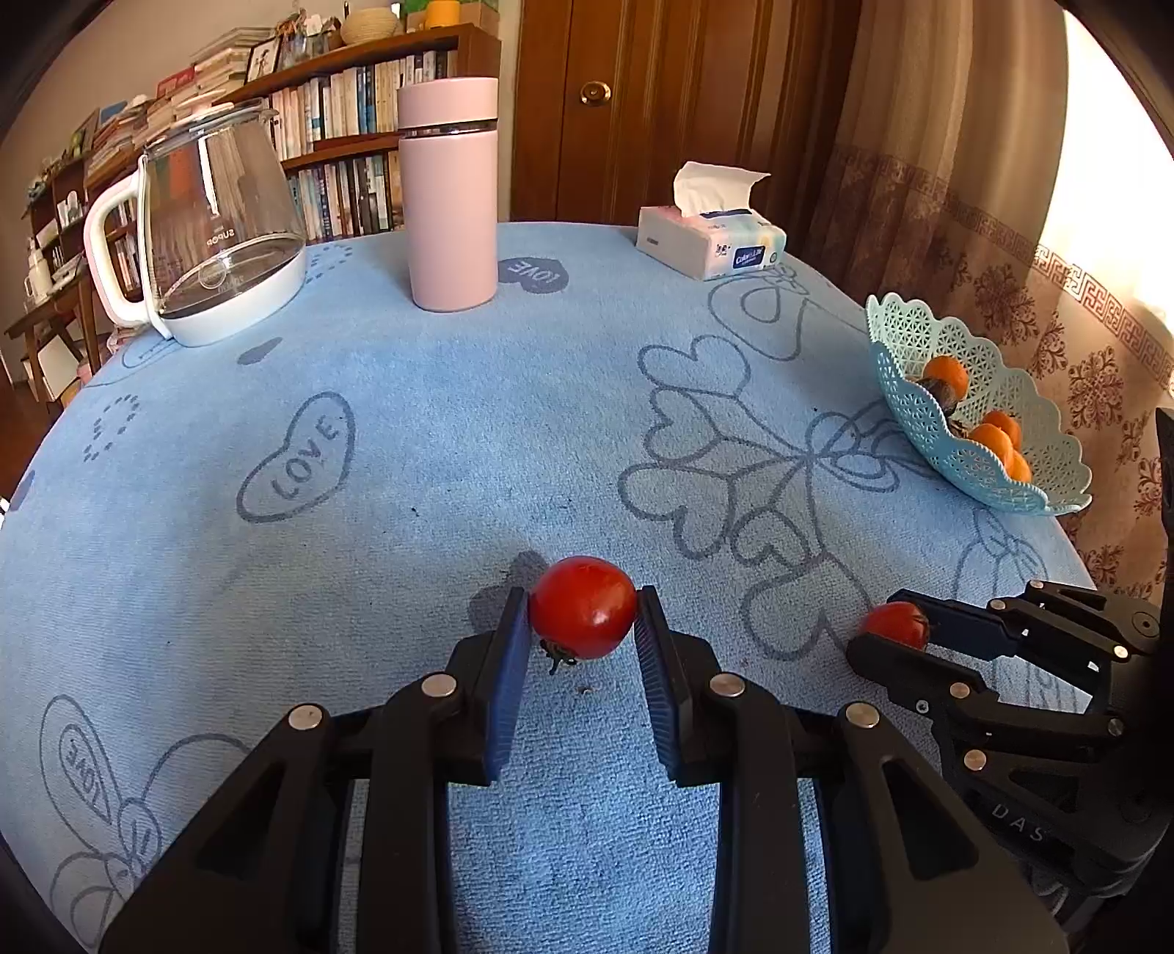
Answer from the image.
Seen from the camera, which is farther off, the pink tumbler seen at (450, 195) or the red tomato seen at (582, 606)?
pink tumbler
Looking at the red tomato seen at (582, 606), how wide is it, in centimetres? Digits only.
2.9
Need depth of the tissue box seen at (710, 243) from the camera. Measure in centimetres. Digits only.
33.1
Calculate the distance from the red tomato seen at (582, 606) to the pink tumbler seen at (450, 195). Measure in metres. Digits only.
0.253
